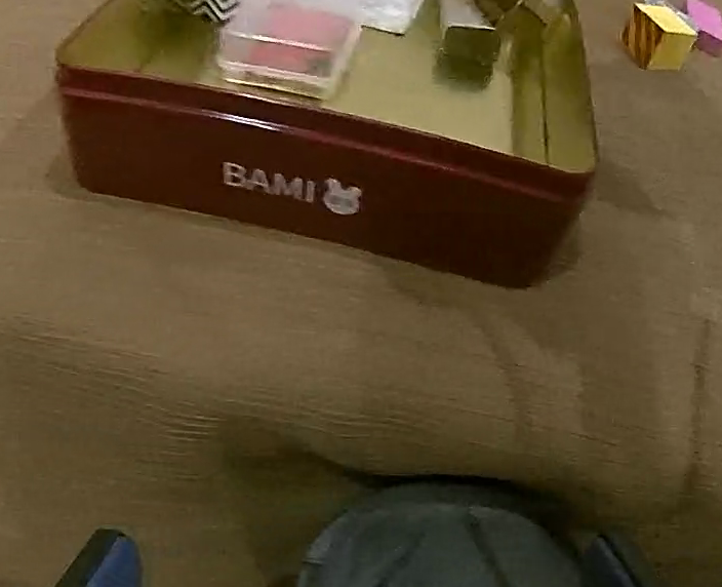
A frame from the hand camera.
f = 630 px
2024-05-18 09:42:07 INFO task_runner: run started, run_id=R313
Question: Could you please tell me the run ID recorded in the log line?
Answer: The run ID is R313.

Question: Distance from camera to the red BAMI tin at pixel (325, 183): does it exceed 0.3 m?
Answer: no

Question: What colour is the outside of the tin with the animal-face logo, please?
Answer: Dark red

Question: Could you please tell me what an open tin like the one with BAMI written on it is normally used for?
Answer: Storing or holding small items

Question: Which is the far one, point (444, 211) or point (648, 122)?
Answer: point (648, 122)

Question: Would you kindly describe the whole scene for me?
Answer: An open, dark red tin marked BAMI with a small animal-face logo sits on a brown surface, with a few small items inside it. A yellow block with dark stripes and part of a pink object are at the top right. A dark grey rounded shape and two dark and blue tips are visible along the bottom edge.

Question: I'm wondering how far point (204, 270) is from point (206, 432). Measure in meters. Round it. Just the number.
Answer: 0.05

